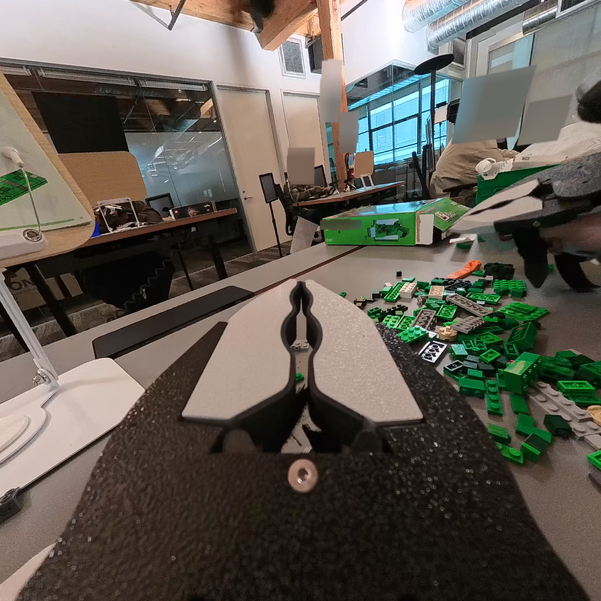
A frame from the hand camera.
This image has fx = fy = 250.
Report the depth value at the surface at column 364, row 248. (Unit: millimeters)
643
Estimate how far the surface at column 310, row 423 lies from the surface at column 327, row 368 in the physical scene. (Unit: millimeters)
135
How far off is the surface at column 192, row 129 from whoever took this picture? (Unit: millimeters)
3465
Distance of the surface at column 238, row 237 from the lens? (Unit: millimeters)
4300
